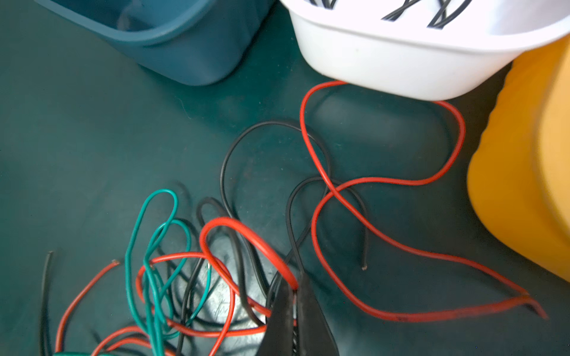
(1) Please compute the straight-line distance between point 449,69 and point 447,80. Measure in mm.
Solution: Estimated: 11mm.
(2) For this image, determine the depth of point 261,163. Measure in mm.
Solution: Maybe 161mm.
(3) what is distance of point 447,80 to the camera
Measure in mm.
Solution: 119mm from the camera.
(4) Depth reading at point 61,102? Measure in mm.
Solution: About 198mm.
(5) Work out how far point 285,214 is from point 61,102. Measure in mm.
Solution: Estimated: 249mm.
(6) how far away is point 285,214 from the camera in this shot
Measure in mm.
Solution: Estimated at 148mm.
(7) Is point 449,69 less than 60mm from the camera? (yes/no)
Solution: no
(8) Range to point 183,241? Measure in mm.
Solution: Looks like 155mm.
